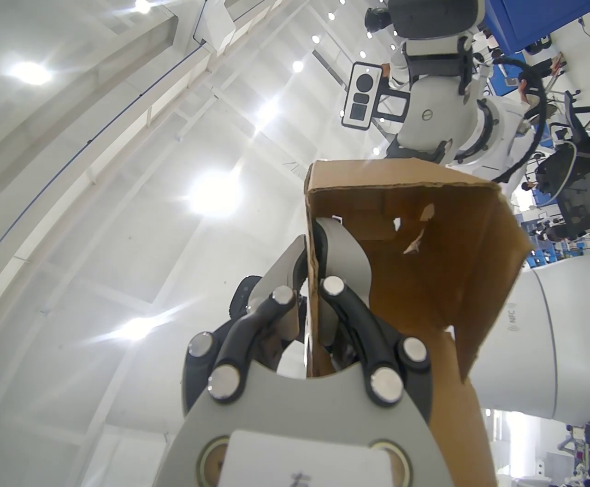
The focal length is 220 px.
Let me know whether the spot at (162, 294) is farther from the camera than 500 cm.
No

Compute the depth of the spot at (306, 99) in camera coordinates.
The spot at (306, 99) sits about 470.1 cm away.

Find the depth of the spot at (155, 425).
Approximately 314.3 cm.

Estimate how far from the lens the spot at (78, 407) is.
Estimated at 281.8 cm.

